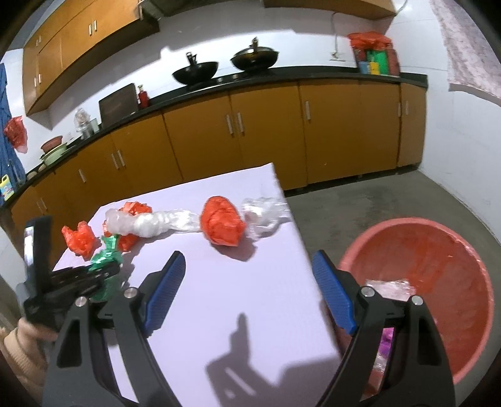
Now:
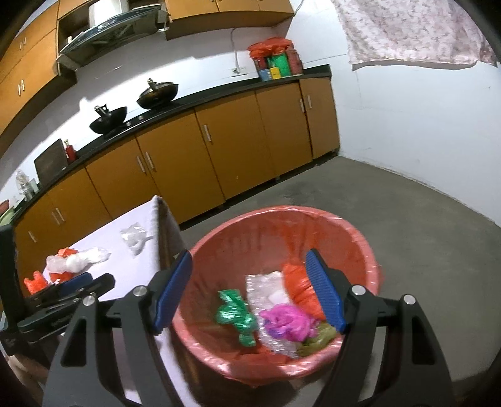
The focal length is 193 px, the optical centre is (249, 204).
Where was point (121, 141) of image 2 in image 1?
[211, 96]
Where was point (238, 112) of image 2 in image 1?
[341, 97]
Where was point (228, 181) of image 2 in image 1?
[315, 165]
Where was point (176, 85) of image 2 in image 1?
[276, 53]
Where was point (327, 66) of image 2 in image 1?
[425, 76]
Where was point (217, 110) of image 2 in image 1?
[321, 89]
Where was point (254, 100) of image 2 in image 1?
[357, 90]
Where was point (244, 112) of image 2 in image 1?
[347, 100]
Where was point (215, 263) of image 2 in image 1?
[361, 267]
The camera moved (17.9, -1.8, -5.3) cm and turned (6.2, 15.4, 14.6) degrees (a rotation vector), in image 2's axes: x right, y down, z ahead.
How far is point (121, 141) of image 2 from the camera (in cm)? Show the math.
In image 1: (211, 96)
Lens distortion: too large to triangulate
Depth by eye ~ 87.7 cm
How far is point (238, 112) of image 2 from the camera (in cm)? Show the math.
In image 1: (341, 97)
Lens distortion: too large to triangulate
Depth by eye ~ 110.3 cm
